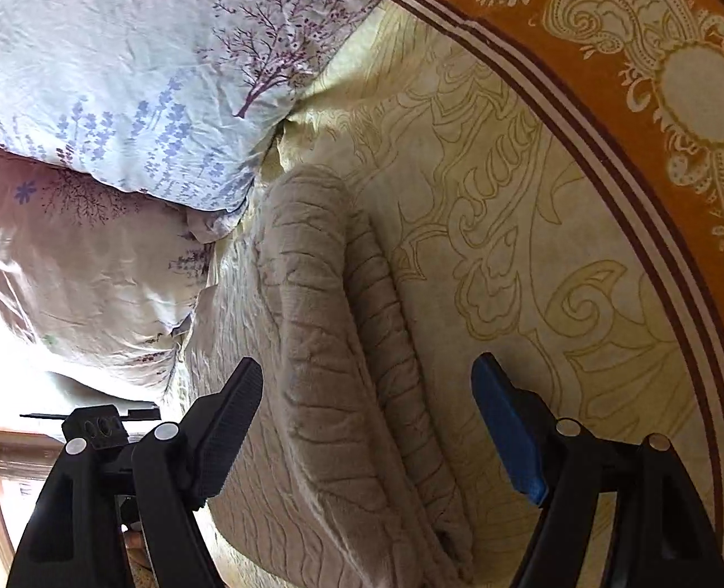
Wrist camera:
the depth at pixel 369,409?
12.4 cm
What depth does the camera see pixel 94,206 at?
25.4 cm
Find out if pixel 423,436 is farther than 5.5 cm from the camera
Yes
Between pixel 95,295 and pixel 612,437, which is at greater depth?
Pixel 95,295
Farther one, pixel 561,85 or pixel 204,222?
Pixel 204,222
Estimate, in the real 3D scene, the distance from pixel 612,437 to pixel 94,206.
40.7 cm
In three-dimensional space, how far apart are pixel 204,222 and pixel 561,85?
34.4 cm
